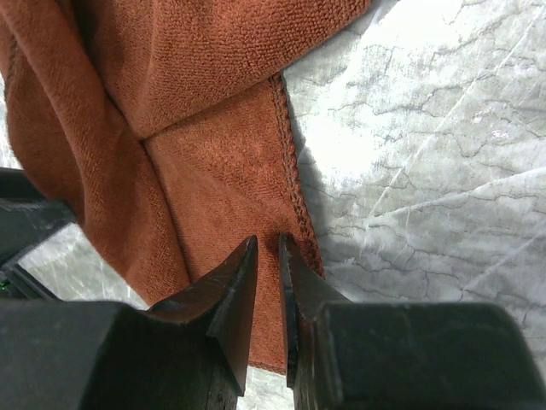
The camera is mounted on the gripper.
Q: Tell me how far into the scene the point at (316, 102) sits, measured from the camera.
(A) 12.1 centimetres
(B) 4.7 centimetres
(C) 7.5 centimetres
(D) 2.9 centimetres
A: (A) 12.1 centimetres
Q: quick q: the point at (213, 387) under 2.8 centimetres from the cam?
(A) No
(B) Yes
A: (A) No
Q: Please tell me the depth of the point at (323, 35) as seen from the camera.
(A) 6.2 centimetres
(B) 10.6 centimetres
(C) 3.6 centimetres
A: (B) 10.6 centimetres
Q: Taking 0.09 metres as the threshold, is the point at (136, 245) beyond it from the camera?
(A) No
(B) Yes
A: (B) Yes
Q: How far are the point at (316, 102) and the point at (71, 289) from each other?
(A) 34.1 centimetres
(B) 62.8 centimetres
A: (A) 34.1 centimetres
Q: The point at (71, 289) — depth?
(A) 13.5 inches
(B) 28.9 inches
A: (A) 13.5 inches
